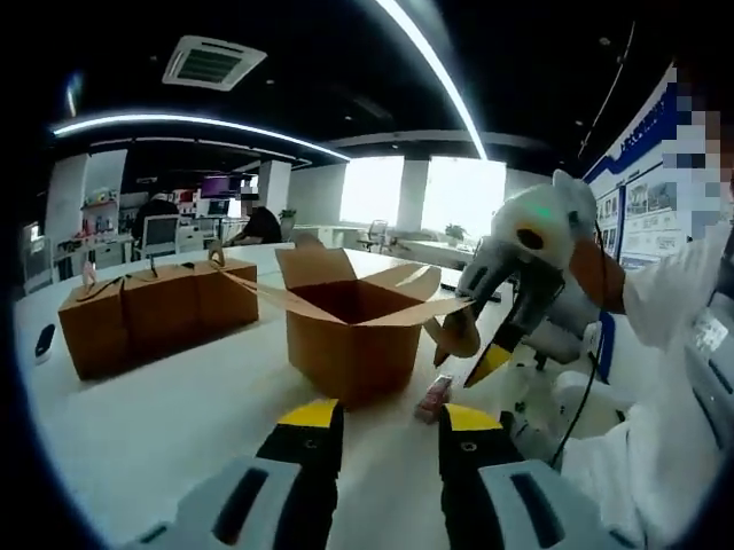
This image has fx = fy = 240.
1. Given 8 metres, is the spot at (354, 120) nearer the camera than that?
yes
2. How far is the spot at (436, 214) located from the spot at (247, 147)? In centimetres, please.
My estimate is 429 centimetres.
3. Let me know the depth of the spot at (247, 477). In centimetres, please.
It's roughly 4 centimetres from the lens.
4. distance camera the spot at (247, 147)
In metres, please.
About 3.84 metres.
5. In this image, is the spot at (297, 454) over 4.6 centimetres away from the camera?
yes
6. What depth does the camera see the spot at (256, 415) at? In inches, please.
It's roughly 6 inches from the lens.
